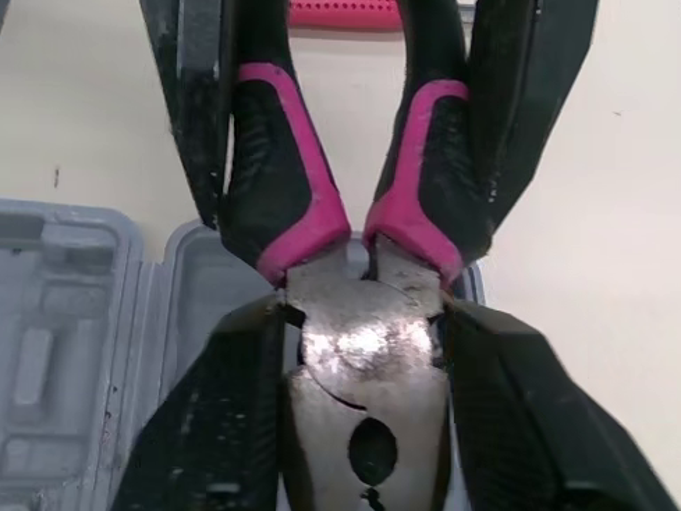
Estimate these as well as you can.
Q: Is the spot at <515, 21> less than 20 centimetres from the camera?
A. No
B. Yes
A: B. Yes
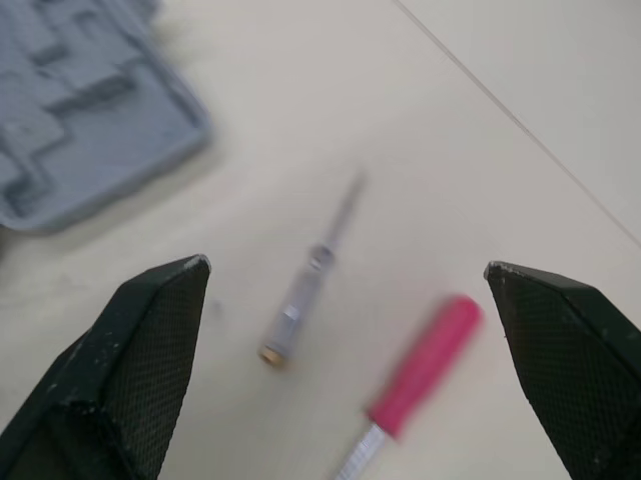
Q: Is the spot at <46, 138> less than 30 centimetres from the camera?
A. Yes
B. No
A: A. Yes
